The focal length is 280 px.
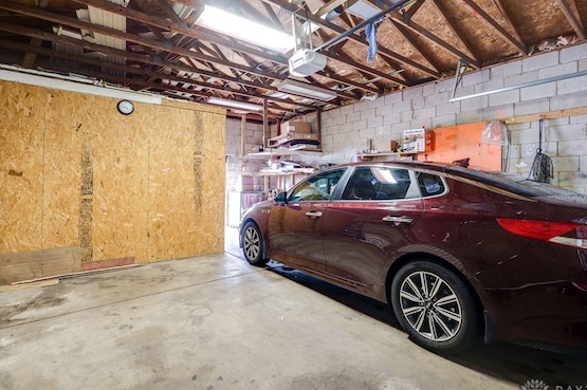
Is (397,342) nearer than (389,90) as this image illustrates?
Yes

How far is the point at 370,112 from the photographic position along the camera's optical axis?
594 cm

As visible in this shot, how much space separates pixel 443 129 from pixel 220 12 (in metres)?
3.87

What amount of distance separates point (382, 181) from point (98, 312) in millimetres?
2681

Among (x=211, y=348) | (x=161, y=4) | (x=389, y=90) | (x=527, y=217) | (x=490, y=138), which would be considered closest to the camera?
(x=527, y=217)

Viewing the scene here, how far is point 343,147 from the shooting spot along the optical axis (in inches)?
257

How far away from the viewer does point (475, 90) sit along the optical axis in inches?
173

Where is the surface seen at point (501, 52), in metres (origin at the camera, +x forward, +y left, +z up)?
(4.00, -3.06, 2.11)

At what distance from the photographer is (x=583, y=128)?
3.45 metres

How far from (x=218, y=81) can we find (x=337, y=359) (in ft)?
17.8

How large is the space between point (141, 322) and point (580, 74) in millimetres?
5103

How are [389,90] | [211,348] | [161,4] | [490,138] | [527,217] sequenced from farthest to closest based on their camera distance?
[389,90] → [490,138] → [161,4] → [211,348] → [527,217]

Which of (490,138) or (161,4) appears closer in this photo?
(161,4)

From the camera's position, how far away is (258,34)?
317 cm

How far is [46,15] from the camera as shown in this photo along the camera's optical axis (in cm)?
302

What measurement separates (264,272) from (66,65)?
15.4 feet

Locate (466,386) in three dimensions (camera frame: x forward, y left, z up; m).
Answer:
(1.59, -0.96, -1.05)

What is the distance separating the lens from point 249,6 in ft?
11.1

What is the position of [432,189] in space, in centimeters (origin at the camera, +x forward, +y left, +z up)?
(199, -99, 4)

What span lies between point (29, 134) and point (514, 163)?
20.5 ft

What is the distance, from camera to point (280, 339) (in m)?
2.05

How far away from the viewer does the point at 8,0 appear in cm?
291

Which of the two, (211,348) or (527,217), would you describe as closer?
(527,217)
